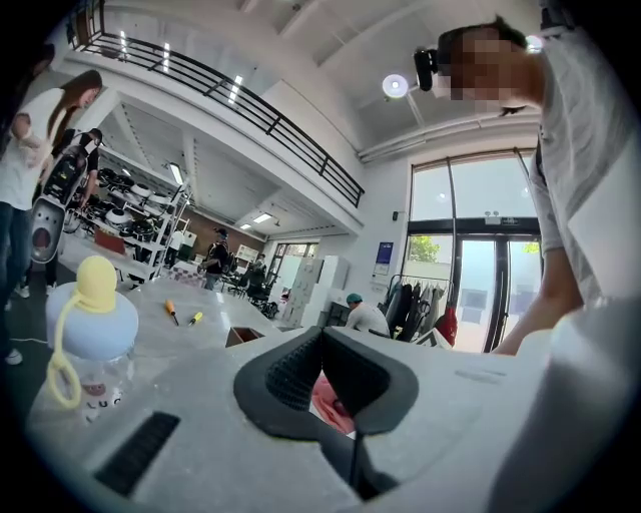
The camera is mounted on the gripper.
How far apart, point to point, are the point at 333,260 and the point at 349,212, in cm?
109 centimetres

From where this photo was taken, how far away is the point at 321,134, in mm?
2915 millimetres

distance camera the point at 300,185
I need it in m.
2.43 metres

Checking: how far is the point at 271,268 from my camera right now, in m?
5.28 metres

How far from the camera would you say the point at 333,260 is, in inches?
130 inches

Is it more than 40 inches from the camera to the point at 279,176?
yes

